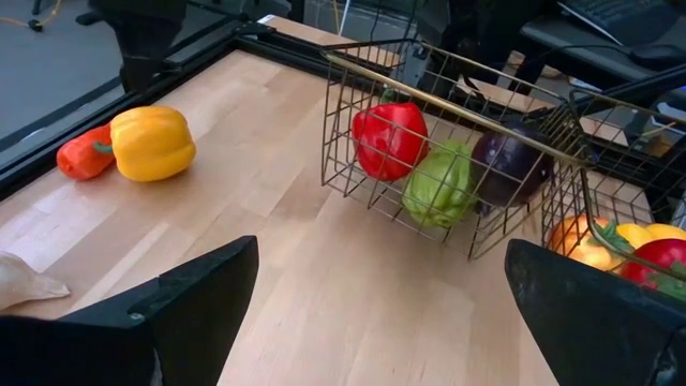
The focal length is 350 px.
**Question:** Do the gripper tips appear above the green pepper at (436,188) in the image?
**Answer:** No.

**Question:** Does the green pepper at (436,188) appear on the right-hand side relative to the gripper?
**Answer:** Yes

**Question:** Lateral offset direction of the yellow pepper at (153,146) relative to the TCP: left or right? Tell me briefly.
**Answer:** Pretty sure it's left.

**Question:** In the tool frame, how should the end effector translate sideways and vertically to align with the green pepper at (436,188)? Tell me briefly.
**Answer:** Shift 7.7 cm to the right and 5.2 cm down.

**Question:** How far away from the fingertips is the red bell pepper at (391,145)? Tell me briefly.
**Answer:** Around 23.8 cm to the red bell pepper at (391,145).

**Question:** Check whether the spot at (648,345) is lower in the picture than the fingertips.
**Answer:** Yes.

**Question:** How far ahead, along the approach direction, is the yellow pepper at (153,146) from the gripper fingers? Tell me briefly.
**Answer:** The yellow pepper at (153,146) is 24.3 cm ahead.

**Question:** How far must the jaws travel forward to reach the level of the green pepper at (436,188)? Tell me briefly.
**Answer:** 22.3 cm from the fingertips.

